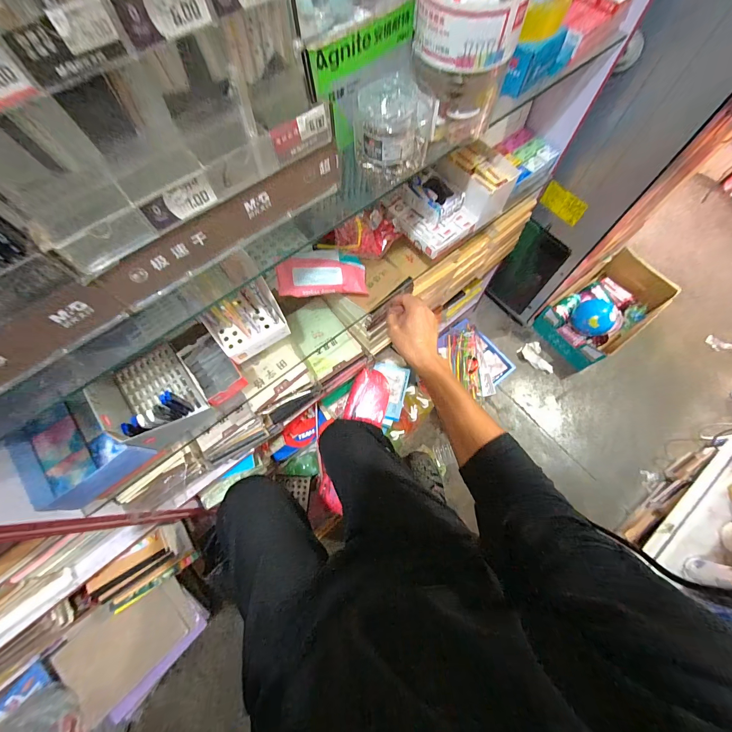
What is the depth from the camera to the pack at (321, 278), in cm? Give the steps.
Edges: (275, 277), (365, 277)
True size across the line of sight ≈ 17.7 cm
Size in pixels = 365 − 275 = 90 px
Focal length ≈ 320 px
Depth = focal length × true size / size in pixels = 320 × 17.7 / 90 = 62.9 cm
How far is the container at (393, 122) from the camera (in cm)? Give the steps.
Edges: (394, 72), (394, 184)
True size across the line of sight ≈ 14.2 cm
Size in pixels = 184 − 72 = 112 px
Depth = focal length × true size / size in pixels = 320 × 14.2 / 112 = 40.6 cm
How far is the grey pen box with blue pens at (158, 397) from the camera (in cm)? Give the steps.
Edges: (102, 431), (195, 379)
True size across the line of sight ≈ 17.3 cm
Size in pixels = √((195 − 102)² + (431 − 379)²) = 107 px
Depth = focal length × true size / size in pixels = 320 × 17.3 / 107 = 51.7 cm
